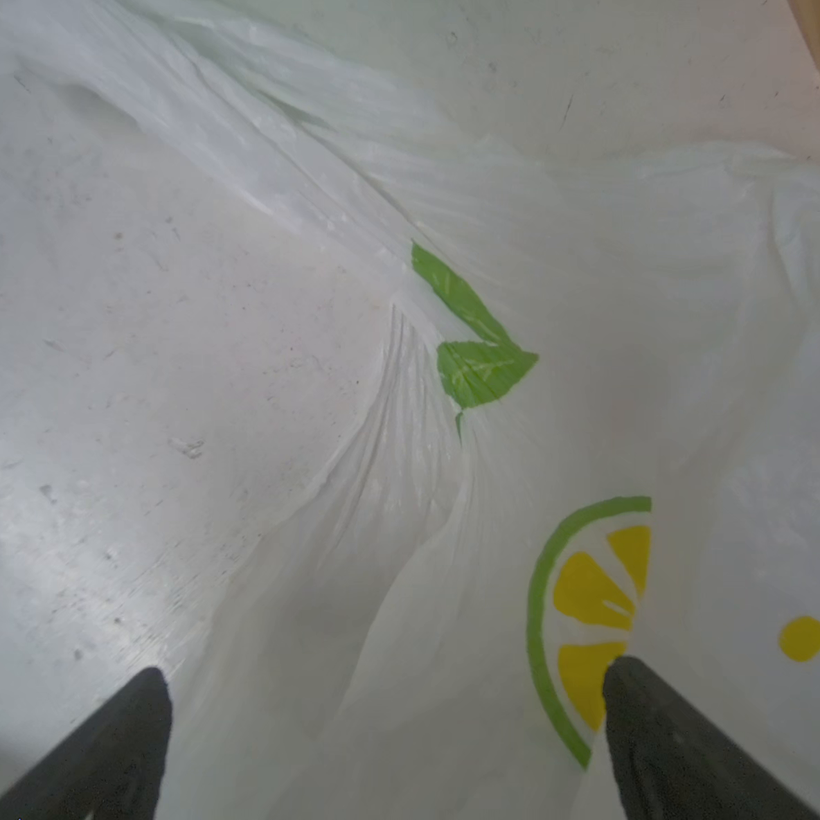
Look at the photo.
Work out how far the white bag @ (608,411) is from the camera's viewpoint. It's about 0.160 m away.
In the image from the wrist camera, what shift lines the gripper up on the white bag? Needs 0.085 m to the right and 0.020 m up to point at the white bag.
